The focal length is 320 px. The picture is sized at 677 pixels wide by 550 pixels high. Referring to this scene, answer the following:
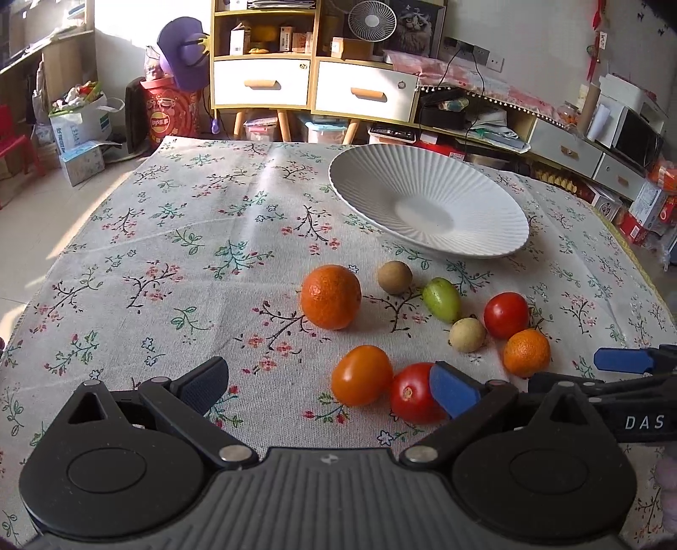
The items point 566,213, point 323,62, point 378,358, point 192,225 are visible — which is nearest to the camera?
point 378,358

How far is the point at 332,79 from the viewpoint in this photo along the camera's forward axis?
916mm

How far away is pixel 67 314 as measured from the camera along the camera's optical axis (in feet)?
0.612

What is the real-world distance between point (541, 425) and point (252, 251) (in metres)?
0.233

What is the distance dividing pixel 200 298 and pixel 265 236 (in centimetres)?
8.2

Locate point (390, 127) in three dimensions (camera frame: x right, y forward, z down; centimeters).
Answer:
(23.3, 107.7, -61.8)

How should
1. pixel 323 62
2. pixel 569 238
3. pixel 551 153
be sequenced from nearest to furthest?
pixel 569 238
pixel 323 62
pixel 551 153

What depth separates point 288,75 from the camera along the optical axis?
908mm

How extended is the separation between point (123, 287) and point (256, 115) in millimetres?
1105

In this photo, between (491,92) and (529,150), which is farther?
(529,150)

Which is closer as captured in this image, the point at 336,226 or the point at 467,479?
the point at 467,479

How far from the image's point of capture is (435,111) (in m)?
0.976

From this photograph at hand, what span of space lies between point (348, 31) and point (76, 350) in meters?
1.279

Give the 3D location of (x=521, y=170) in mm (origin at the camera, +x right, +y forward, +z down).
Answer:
(805, 1070, -498)

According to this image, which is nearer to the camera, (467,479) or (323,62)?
(467,479)

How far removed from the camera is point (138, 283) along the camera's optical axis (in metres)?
0.215

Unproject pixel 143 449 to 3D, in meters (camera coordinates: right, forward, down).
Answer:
(-0.041, 0.054, 0.035)

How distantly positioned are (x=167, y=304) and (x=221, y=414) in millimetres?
95

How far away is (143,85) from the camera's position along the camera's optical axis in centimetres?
89.2

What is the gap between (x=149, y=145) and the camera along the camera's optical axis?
1110 mm

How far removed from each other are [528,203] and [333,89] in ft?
2.785

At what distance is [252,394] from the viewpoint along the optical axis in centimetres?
17.2

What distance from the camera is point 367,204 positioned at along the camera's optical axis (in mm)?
276
